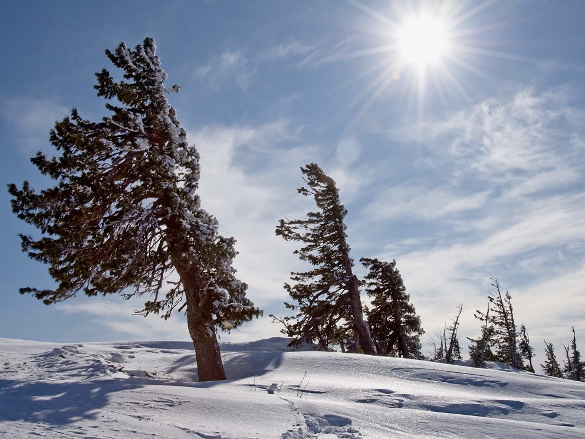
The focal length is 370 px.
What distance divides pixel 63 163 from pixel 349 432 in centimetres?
996

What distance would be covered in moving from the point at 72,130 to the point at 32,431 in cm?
870

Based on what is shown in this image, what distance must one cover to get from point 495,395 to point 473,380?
1.18 meters

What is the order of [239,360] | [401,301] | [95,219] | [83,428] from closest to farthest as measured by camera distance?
[83,428] → [95,219] → [239,360] → [401,301]

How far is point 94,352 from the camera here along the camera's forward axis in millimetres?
11737

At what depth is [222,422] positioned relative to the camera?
4767 mm

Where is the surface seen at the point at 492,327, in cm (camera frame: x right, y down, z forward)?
(2048, 1112, 3791)

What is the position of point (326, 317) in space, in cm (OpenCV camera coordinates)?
(207, 588, 2222)

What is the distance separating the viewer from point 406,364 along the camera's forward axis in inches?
410

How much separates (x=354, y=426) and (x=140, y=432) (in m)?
2.72

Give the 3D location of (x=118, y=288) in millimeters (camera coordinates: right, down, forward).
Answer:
(-5085, 2008, 10756)

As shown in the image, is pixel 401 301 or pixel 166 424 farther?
pixel 401 301

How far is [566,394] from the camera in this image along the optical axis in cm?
822

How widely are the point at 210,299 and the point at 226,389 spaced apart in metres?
3.85

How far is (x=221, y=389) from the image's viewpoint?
24.4 feet

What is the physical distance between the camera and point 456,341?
3593cm

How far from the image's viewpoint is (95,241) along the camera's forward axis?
407 inches

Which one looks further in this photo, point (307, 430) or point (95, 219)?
point (95, 219)

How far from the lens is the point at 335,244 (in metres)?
23.1

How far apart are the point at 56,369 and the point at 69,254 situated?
9.67 feet

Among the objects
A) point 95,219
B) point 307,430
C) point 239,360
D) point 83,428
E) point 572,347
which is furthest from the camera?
point 572,347

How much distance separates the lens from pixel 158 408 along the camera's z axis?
5152 millimetres

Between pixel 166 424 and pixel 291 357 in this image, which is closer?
pixel 166 424
